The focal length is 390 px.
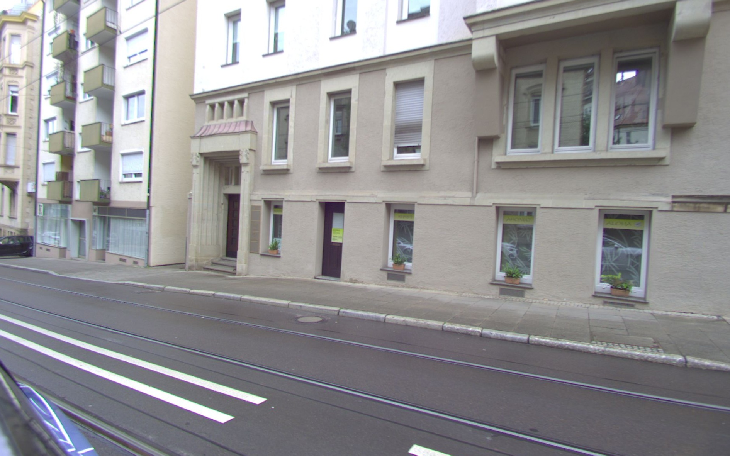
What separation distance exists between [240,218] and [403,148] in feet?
24.0

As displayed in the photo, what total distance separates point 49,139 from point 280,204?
21322mm

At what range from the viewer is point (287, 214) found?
12.0 m

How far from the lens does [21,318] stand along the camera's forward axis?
6775 mm

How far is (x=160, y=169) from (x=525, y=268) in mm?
15014

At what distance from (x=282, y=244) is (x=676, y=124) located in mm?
9894

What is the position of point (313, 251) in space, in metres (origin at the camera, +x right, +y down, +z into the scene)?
(-1.52, 0.68, 11.40)

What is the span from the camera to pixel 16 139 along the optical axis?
26921 mm

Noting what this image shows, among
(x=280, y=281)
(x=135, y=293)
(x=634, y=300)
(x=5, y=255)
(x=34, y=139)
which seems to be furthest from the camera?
(x=34, y=139)

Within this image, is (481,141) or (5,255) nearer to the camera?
(481,141)

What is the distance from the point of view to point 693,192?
279 inches

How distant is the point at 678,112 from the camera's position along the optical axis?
22.7ft

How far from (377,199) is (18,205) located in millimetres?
30010

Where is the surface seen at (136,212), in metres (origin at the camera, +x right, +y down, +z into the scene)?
(-10.25, -0.67, 17.11)

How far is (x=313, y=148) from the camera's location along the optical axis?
1155 cm

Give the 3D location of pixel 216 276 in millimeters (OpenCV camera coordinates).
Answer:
(-5100, 1605, 13174)

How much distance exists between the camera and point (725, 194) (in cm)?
684

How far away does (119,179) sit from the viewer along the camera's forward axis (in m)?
18.0

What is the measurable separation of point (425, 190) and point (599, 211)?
147 inches

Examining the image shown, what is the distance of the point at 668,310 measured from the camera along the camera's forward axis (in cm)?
713

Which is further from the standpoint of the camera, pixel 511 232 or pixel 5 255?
pixel 5 255

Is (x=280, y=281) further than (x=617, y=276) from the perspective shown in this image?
Yes

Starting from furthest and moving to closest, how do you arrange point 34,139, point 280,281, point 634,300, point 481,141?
point 34,139 → point 280,281 → point 481,141 → point 634,300
